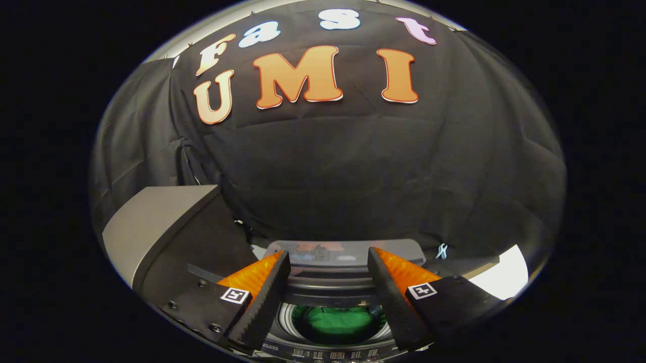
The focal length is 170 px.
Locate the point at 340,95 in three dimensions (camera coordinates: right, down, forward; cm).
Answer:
(5.2, -42.2, 55.5)

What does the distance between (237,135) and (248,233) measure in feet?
3.422

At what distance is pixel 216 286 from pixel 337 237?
1016mm

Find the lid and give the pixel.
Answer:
(161, 227)

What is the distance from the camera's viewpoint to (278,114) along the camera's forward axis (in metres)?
0.638

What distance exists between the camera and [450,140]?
22.72 inches

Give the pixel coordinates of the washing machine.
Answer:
(333, 347)

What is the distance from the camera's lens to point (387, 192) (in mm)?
771

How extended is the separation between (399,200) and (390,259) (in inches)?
29.19

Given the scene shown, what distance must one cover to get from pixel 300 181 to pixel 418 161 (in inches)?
22.80

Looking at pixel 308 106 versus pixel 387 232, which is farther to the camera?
pixel 387 232

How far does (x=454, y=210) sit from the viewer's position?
76.6cm

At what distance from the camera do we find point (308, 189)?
84.2 cm

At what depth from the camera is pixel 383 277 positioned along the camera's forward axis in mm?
94

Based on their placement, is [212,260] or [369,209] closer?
[212,260]

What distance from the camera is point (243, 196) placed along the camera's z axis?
100.3cm

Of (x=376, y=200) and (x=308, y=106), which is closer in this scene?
(x=308, y=106)

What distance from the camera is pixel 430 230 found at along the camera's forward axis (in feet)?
2.917

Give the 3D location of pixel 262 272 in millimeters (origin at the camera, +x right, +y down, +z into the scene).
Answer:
(-48, 72, 102)
